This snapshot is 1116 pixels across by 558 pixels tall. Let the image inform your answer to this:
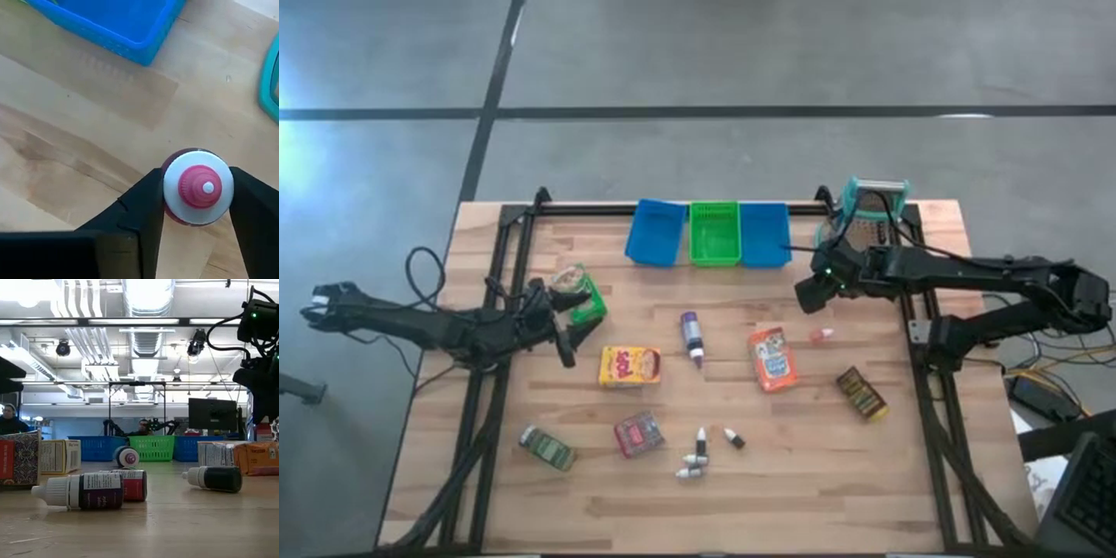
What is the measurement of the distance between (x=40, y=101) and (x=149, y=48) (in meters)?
0.103

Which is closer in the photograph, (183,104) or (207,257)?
(207,257)

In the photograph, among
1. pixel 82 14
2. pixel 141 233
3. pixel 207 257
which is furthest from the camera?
pixel 82 14

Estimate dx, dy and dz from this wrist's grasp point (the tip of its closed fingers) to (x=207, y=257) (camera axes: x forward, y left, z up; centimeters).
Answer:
(6.5, -2.1, -6.5)

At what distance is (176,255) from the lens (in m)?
0.175

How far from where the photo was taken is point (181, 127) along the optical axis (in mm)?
191

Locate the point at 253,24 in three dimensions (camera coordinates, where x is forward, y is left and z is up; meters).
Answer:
(0.197, -0.095, 0.096)

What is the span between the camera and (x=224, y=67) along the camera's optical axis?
0.194 m

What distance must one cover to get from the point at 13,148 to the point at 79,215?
7.3 centimetres

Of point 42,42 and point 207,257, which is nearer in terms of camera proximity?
point 207,257

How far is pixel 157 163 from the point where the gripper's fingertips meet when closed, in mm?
84

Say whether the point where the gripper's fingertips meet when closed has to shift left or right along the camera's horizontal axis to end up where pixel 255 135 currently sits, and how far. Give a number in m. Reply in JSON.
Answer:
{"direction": "right", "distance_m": 0.061}

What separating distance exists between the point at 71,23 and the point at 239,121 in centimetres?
13.8

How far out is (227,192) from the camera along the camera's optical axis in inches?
3.53

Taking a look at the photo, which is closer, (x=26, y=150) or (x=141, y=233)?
(x=141, y=233)

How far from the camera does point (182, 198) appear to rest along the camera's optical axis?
9.2cm

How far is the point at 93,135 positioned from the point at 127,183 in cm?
4.5

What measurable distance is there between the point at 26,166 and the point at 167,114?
0.113 meters

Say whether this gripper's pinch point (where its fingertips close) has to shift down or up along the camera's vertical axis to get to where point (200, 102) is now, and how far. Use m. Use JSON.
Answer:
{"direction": "up", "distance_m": 0.047}

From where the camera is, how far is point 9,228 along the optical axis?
19.6cm

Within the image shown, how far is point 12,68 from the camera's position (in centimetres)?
21.9

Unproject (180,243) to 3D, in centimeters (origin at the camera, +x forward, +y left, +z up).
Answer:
(17.6, -2.9, -7.4)

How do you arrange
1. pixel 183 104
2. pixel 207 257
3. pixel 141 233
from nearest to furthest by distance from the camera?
pixel 141 233
pixel 207 257
pixel 183 104

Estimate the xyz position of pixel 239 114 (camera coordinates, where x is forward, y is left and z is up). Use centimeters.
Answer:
(18.6, -7.7, 1.9)

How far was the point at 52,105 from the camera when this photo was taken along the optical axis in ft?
0.685

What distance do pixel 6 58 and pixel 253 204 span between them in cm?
22.3

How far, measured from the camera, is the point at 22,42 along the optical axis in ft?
0.730
